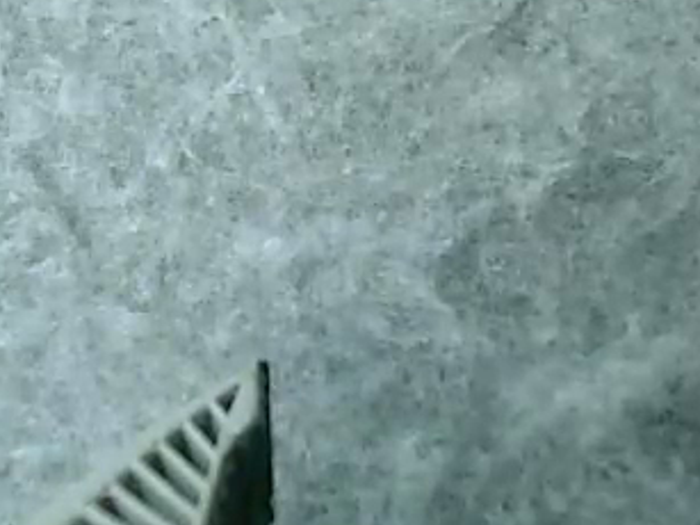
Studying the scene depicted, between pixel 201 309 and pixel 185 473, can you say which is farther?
pixel 201 309

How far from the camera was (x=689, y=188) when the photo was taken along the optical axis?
165mm

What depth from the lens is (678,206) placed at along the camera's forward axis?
164 mm

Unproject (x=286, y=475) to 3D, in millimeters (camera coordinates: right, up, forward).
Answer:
(-10, -32, 155)

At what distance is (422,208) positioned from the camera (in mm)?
166

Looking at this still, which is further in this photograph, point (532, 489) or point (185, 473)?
point (532, 489)

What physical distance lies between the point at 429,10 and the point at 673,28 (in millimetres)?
42

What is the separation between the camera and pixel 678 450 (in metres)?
0.152

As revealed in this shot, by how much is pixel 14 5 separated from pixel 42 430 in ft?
0.246

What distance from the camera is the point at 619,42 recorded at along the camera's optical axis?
17.4cm

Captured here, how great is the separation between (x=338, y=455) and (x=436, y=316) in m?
0.026

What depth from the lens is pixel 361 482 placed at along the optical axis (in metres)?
0.154

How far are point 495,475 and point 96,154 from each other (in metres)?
0.083

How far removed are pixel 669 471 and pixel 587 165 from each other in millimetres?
50

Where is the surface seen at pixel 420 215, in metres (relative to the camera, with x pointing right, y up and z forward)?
(0.011, 0.008, 0.166)

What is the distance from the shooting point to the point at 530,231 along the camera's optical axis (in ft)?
0.538

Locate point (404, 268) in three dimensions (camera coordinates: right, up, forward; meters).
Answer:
(0.009, -0.001, 0.163)

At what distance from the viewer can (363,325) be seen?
0.161m

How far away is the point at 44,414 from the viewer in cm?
16.0

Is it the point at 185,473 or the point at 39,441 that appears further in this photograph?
the point at 39,441

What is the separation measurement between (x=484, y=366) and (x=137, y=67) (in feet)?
0.255
